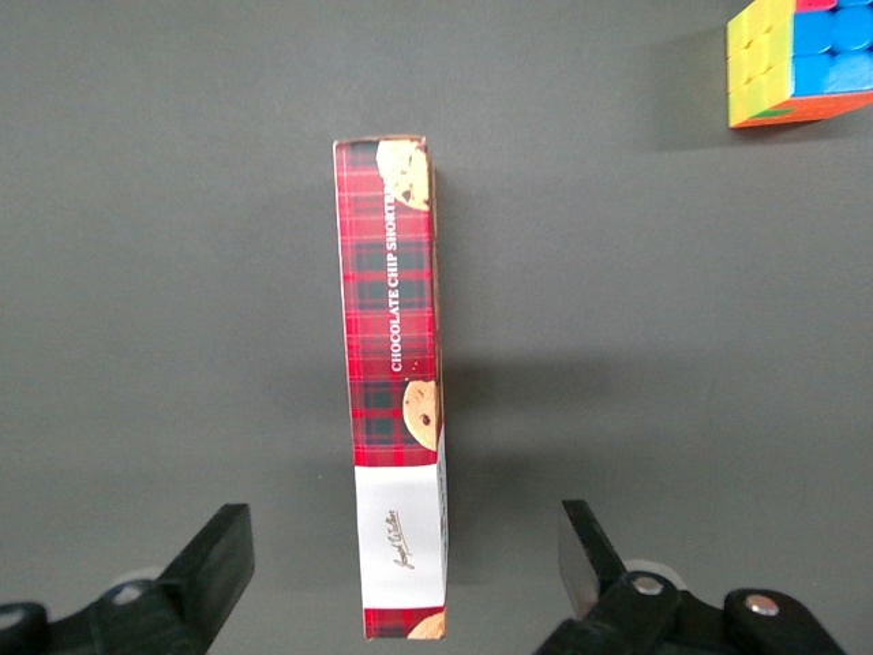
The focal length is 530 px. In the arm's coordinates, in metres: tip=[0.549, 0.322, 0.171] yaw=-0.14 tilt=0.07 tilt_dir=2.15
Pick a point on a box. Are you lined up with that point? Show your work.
Box: at (393, 396)
Going straight down, the gripper lands at: (419, 433)
Error right in the picture ~ -0.012 m
Error up in the picture ~ 0.018 m
Picture right, in the arm's axes = (cos(yaw), sin(yaw)) = (cos(-0.14), sin(-0.14)) = (0.990, -0.140)
Picture up, in the arm's axes = (-sin(yaw), cos(yaw)) = (0.140, 0.990)
Move = error right * picture right + error up * picture up = -0.012 * (0.990, -0.140) + 0.018 * (0.140, 0.990) = (-0.009, 0.019) m
New position = tip + move = (0.549, 0.322) + (-0.009, 0.019) = (0.540, 0.341) m
Length of the move = sqrt((-0.009)**2 + 0.019**2) = 0.021 m
Lined up (within 0.02 m)? 0.021 >= 0.02, so no
